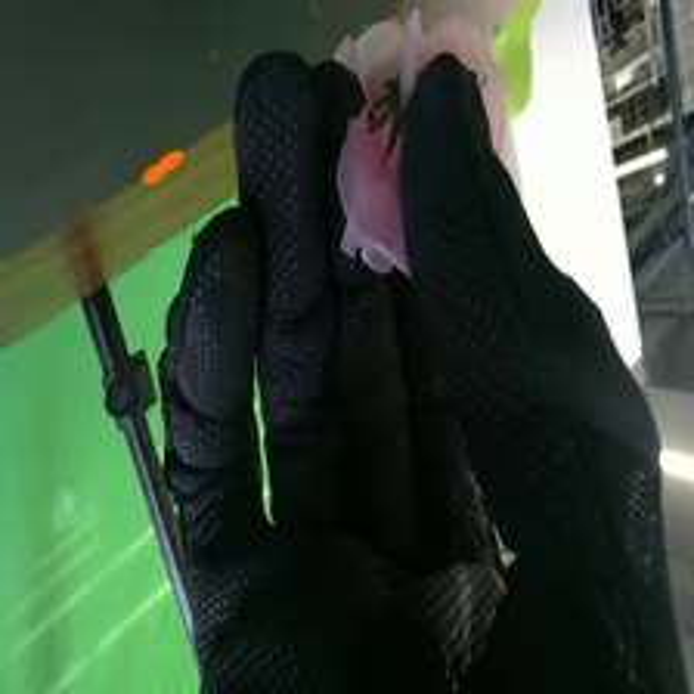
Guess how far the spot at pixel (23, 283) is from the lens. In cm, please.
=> 20.3 cm
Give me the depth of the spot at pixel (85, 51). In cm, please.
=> 11.1 cm
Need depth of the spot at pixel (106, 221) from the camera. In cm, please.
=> 20.3 cm
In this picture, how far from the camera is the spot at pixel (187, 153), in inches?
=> 7.6 in
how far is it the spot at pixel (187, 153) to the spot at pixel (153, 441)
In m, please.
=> 0.190 m
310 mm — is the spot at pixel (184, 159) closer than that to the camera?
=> yes
